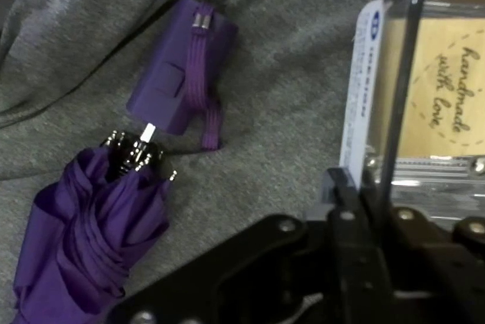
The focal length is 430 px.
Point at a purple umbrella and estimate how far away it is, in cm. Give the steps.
Position in the image: (88, 226)
Opposite edges: (26, 229), (124, 291)
Size in pixels = sqrt((124 - 26)**2 + (291 - 229)**2) = 116 px
Actual size ~ 6.8 cm
Depth = focal length * actual size / size in pixels = 430 * 6.8 / 116 = 25.2 cm
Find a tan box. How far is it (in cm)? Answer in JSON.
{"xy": [459, 93], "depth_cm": 18.5}
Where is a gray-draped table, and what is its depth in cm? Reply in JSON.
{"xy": [276, 90], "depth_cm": 28.3}
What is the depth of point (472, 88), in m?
0.18
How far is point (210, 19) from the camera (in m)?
0.24
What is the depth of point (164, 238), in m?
0.30
